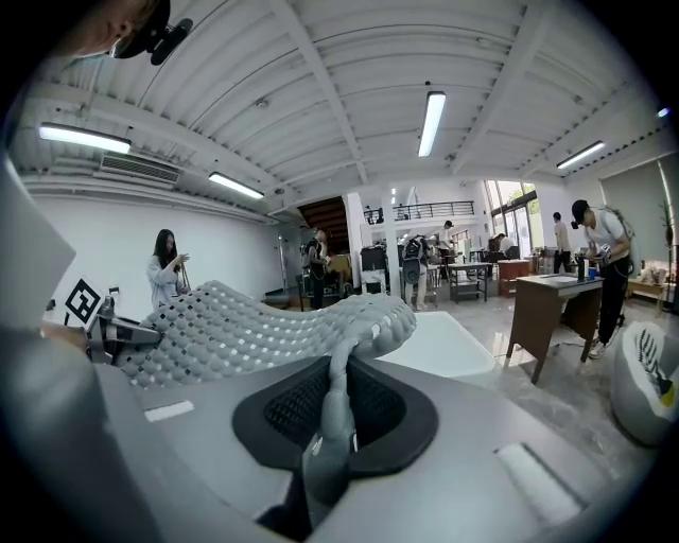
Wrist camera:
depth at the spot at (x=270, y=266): 4635 mm.
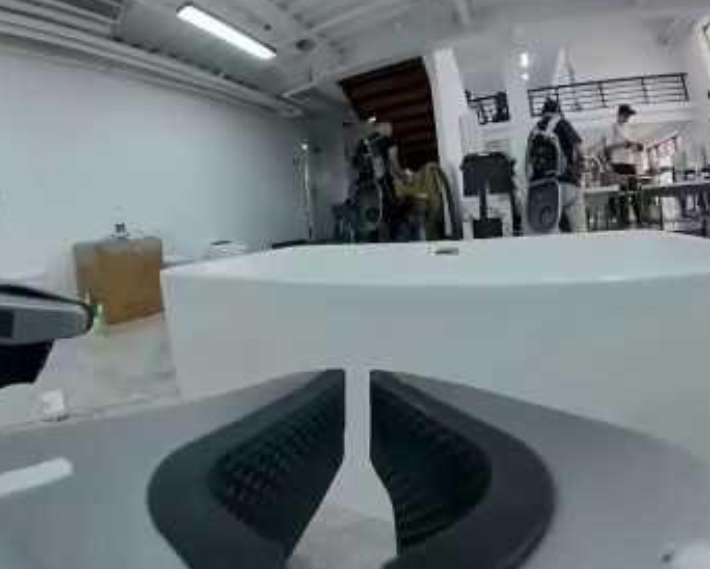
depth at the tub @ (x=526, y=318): 420 mm.
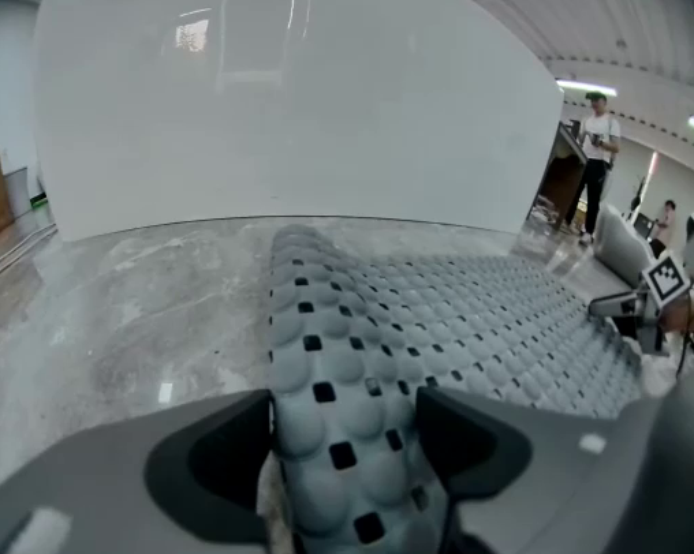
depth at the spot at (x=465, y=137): 383 mm.
